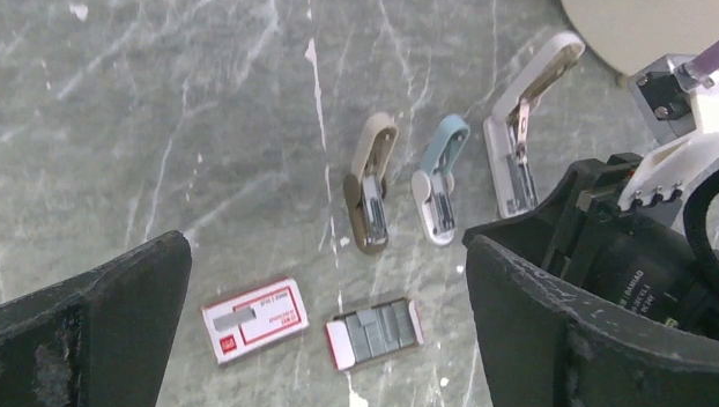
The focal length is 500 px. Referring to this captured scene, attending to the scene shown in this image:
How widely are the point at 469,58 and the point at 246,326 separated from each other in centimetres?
33.9

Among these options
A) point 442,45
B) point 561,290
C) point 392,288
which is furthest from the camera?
point 442,45

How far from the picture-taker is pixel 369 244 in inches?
15.88

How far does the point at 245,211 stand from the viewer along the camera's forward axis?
37.3cm

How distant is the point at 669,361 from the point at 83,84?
0.376 meters

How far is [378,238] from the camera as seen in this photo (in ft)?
1.317

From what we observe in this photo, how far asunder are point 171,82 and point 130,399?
1.001 feet

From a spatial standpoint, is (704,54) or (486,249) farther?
(704,54)

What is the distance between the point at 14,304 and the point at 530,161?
0.486 m

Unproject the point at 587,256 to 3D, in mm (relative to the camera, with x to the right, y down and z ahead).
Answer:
(117, 27, 259)

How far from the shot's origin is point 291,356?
14.42 inches

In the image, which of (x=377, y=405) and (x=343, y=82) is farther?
(x=343, y=82)

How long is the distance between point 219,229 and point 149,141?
0.263 feet

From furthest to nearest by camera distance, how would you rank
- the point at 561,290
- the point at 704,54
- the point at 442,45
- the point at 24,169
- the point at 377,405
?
the point at 442,45
the point at 377,405
the point at 24,169
the point at 704,54
the point at 561,290

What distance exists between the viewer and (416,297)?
1.381ft

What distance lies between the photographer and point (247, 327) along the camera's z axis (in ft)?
1.120

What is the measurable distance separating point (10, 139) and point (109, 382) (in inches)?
11.36

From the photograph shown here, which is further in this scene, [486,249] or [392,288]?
[392,288]

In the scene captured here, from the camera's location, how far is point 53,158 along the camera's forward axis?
12.70 inches

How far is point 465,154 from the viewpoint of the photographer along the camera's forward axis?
0.475 metres

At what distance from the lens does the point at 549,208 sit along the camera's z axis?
11.10 inches

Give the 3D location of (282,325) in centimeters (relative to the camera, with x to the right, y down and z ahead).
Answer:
(-5.4, 8.5, 35.1)

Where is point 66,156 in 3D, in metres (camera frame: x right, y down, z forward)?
(-0.197, -0.031, 0.327)
